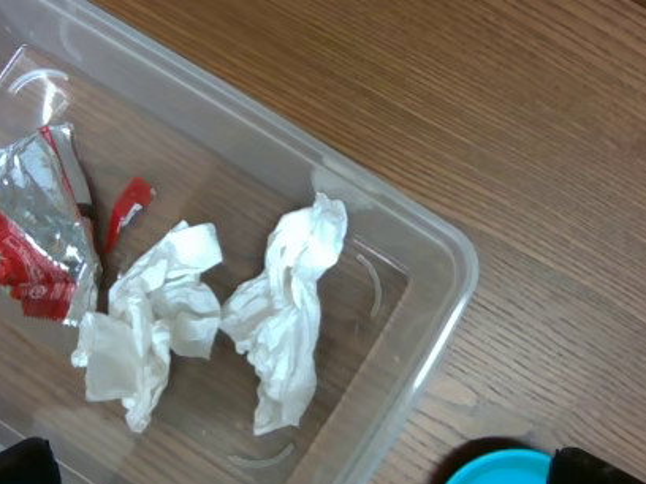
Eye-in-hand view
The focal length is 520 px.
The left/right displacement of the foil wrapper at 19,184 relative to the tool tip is 174 mm to the left.
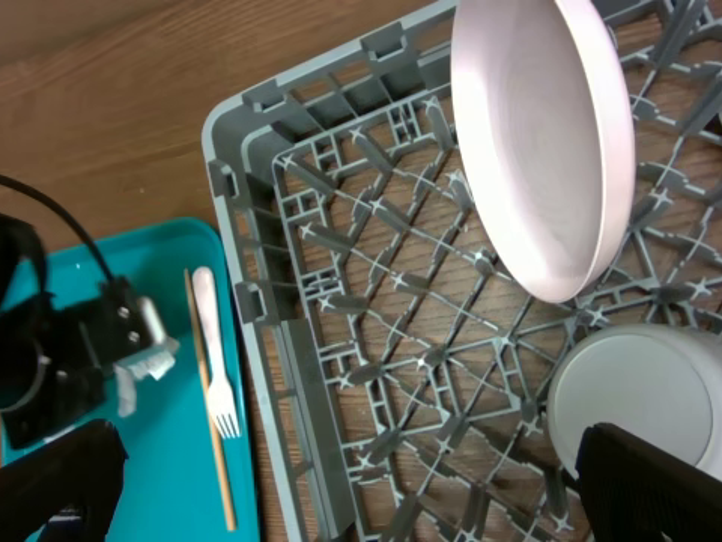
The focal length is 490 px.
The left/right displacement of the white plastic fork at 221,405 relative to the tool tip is 116 mm to the left.
